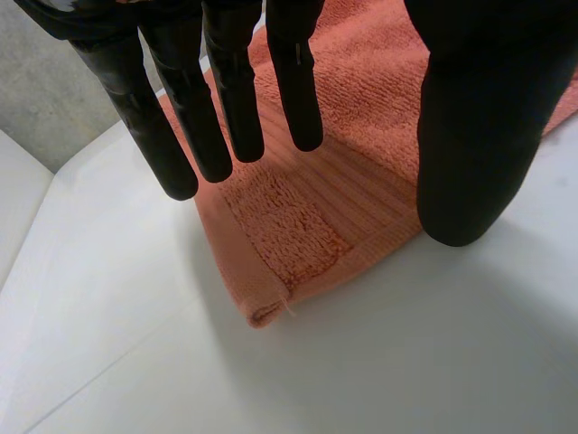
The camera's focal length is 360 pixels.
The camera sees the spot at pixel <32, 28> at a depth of 0.501 m.
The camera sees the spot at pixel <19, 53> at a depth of 0.508 m.
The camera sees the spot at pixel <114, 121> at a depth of 0.589 m.
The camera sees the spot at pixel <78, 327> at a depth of 0.189 m.
